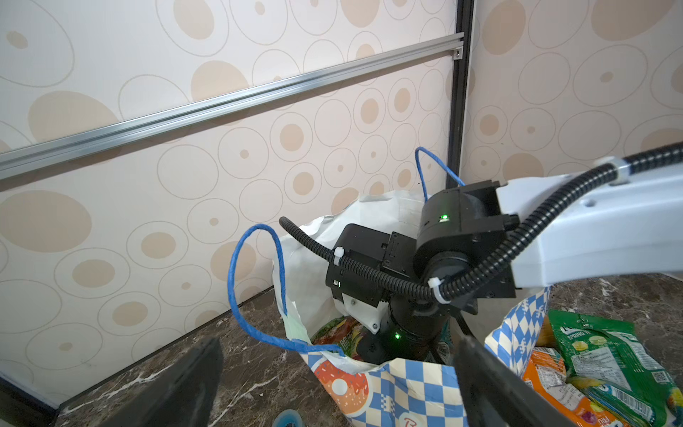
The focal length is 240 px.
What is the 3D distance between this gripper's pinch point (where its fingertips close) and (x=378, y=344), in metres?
0.215

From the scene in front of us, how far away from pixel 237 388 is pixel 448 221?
18.82 inches

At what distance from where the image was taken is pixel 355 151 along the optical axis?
656 mm

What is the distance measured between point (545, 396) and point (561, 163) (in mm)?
527

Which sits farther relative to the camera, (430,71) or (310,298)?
(430,71)

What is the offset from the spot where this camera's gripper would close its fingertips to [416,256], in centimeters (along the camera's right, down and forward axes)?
(6.1, -1.9, 9.1)

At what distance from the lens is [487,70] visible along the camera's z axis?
66.7 centimetres

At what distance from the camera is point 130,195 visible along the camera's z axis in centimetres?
44.0

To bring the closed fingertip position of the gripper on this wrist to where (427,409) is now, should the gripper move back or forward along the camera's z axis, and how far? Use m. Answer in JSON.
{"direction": "forward", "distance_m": 0.064}

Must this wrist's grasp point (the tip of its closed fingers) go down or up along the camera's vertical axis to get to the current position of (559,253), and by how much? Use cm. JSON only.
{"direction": "up", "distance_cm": 2.7}

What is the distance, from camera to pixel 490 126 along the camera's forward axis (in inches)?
28.15

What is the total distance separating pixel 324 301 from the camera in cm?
42.1

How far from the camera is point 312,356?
0.641 feet

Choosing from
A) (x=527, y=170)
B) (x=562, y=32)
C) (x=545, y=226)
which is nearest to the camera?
(x=545, y=226)

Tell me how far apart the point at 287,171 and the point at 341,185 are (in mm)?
165

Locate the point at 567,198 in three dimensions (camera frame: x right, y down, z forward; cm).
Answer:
(13.5, -0.8, 14.0)

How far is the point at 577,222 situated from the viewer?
5.41 inches

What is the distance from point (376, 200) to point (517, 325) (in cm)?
22.5

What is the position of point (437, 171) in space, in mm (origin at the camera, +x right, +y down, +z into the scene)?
(350, -139, 850)

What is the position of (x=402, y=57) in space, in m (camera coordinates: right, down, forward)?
(0.157, -0.359, 0.587)

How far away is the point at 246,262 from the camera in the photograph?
1.999 ft

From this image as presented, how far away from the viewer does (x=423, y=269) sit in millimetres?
189

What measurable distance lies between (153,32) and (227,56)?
0.353 ft

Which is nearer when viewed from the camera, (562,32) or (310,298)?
(310,298)

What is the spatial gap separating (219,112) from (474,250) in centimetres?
45.5

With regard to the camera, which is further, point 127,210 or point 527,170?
point 527,170

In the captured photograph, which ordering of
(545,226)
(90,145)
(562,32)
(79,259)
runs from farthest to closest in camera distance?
(562,32) > (79,259) > (90,145) > (545,226)
